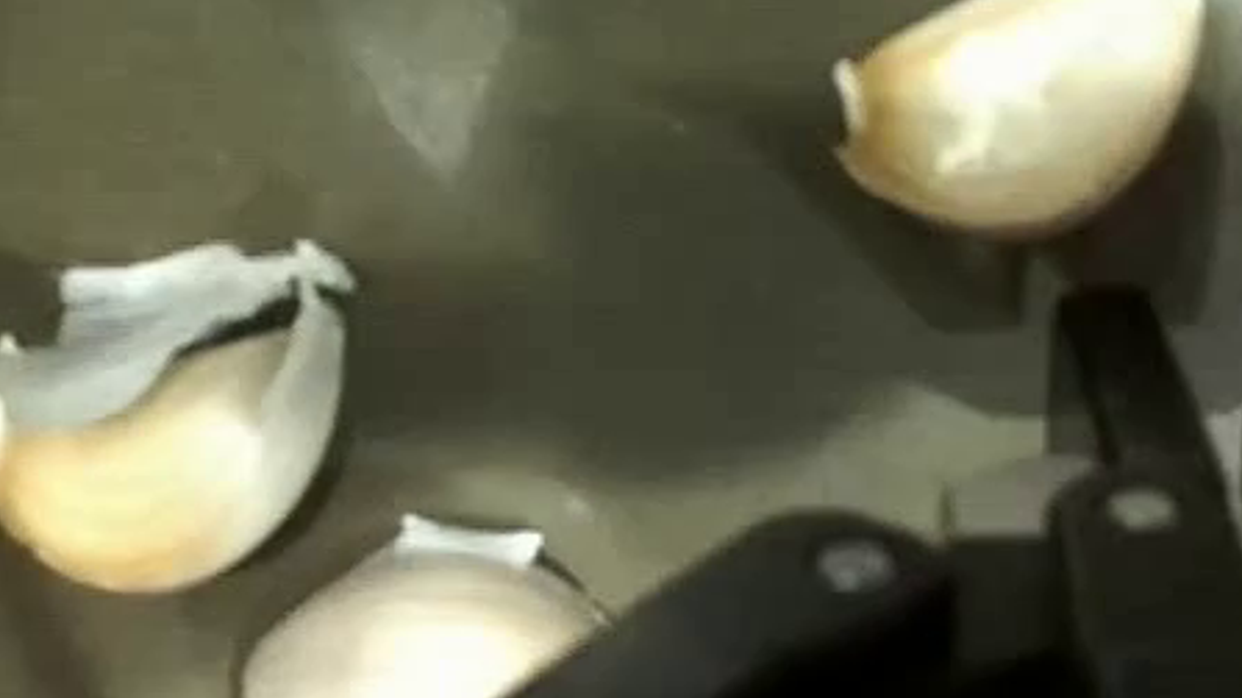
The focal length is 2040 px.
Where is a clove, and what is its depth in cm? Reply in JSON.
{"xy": [1026, 104], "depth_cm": 16.5}
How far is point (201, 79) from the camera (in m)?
0.171
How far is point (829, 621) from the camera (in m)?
0.114
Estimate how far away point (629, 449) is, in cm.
18.6
